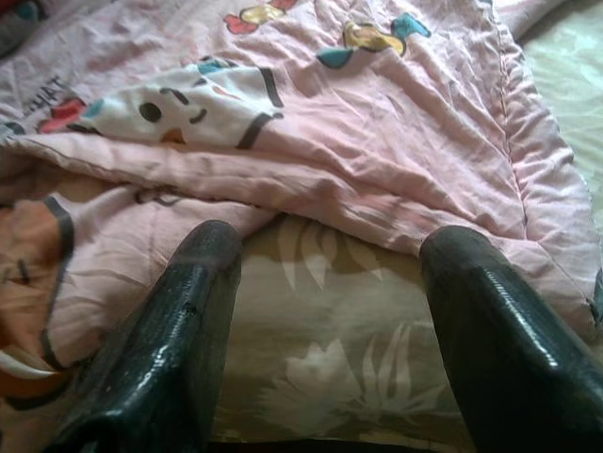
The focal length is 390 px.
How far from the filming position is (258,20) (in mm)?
512

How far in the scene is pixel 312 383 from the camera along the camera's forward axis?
0.278 meters

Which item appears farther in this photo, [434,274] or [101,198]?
[101,198]

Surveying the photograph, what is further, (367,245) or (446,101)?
(446,101)

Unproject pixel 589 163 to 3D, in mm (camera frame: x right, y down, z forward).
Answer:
(247, -53, 317)

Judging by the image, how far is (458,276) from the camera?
0.253 feet

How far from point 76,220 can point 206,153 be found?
0.375 ft

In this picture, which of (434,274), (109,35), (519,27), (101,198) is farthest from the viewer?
(109,35)

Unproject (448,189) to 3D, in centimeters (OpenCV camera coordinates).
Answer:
(11.5, -2.8, 29.1)

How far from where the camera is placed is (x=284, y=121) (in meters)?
0.322

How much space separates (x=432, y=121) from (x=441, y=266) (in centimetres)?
28.1

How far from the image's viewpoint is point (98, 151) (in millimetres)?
326

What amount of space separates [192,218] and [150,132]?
0.327 ft

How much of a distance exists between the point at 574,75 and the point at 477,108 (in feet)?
0.478

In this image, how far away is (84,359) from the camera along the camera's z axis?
26.9 cm

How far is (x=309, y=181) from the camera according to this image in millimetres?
291

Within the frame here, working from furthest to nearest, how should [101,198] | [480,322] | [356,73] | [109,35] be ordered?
[109,35] > [356,73] > [101,198] > [480,322]

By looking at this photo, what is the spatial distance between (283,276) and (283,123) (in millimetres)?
128

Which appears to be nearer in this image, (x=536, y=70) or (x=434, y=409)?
(x=434, y=409)

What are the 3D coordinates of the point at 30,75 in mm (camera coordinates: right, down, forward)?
(-324, -181, 455)

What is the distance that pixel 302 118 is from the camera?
13.08 inches

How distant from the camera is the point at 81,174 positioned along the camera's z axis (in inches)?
12.72

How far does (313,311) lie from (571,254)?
18.1 centimetres
